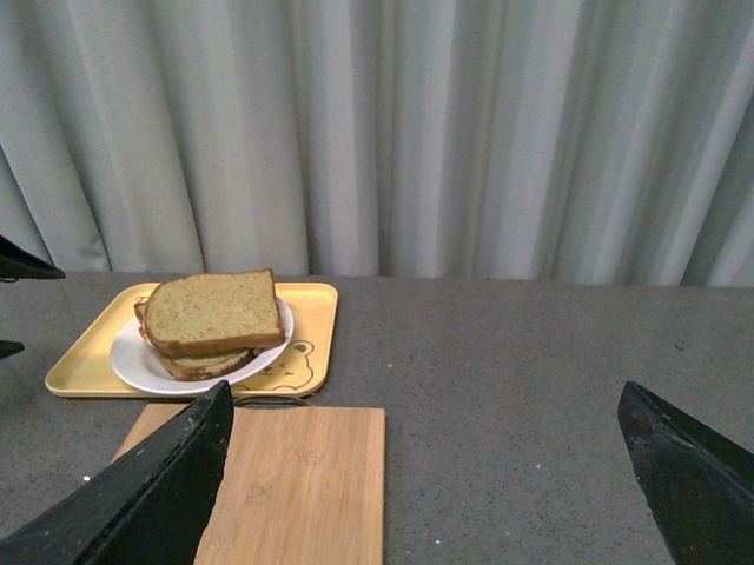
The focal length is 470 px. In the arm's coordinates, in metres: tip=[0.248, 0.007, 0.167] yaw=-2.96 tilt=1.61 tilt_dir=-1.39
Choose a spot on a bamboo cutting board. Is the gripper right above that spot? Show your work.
Bamboo cutting board: at (302, 489)
Where the gripper would land: below the image
Offset right in the image ~ -0.078 m
Offset up in the image ~ 0.186 m
Image right, in the arm's axes = (cos(yaw), sin(yaw)) = (cos(-2.96), sin(-2.96)) = (-0.984, -0.181)
Image up, in the arm's axes = (-sin(yaw), cos(yaw)) = (0.181, -0.984)
Move = offset right * image right + offset up * image up = -0.078 * (-0.984, -0.181) + 0.186 * (0.181, -0.984) = (0.110, -0.169) m
Goal = tip + move = (0.248, 0.007) + (0.110, -0.169) = (0.358, -0.162) m
Distance to move = sqrt(0.110**2 + (-0.169)**2) = 0.202 m
Lined up (within 0.02 m)? 0.202 >= 0.02, so no
